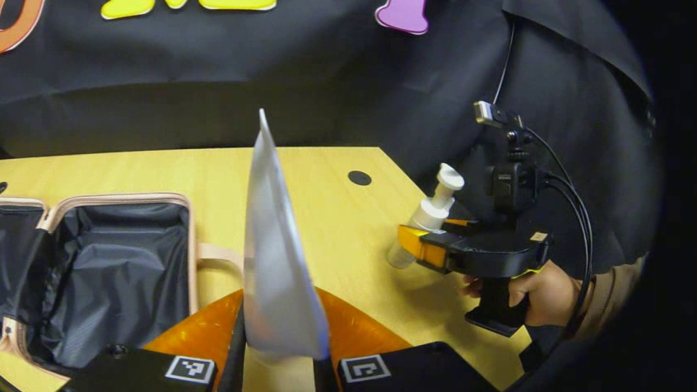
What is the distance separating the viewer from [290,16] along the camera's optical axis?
0.370m

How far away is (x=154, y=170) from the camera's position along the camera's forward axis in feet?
1.314

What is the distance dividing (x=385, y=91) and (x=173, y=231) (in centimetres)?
56.1

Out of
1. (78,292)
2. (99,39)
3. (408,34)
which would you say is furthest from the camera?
(408,34)

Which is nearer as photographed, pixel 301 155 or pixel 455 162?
pixel 301 155

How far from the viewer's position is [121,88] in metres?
0.306

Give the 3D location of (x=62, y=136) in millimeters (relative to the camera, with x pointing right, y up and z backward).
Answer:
(-590, 137, -281)

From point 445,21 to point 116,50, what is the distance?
741 mm

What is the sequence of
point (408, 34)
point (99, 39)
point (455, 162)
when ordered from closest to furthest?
point (99, 39) → point (408, 34) → point (455, 162)

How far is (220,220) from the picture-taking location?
1.218 ft

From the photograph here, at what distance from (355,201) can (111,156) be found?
0.540 metres

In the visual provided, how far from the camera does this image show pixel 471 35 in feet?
1.748

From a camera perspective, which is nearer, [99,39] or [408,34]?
[99,39]

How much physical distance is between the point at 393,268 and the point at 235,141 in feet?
1.413

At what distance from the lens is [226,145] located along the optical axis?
51.2 cm

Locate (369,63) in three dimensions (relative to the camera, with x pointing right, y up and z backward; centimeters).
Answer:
(6.4, 32.7, -51.2)

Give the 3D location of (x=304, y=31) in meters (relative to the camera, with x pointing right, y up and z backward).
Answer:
(-0.064, 0.355, -0.402)

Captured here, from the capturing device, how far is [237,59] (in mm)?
388

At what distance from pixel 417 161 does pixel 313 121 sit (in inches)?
14.71

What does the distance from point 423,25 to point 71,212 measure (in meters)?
0.801

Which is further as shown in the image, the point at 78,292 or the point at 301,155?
the point at 301,155

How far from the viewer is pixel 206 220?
1.190 ft

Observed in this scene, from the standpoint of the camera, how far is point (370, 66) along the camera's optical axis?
20.35 inches
